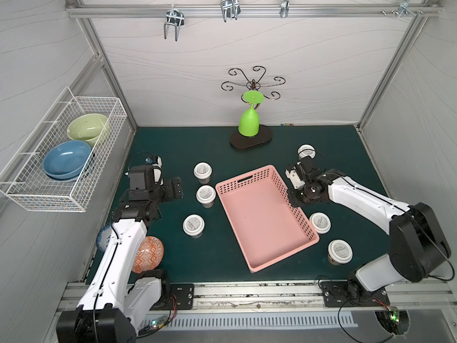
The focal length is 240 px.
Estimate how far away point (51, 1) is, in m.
0.731
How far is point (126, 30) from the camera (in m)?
0.896
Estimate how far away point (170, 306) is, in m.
0.727
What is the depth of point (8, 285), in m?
0.575
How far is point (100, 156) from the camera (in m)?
0.676
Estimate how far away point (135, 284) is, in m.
0.613
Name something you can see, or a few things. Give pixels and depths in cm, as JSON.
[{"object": "metal hook", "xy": [404, 7], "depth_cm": 78.2}, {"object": "bronze scroll stand rod", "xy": [256, 87], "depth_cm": 94.1}, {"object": "green upside-down wine glass", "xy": [248, 121], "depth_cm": 92.4}, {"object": "aluminium top rail", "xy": [72, 10], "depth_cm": 78.6}, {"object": "blue bowl", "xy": [65, 160], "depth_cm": 66.4}, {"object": "aluminium base rail", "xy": [208, 296], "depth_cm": 76.4}]
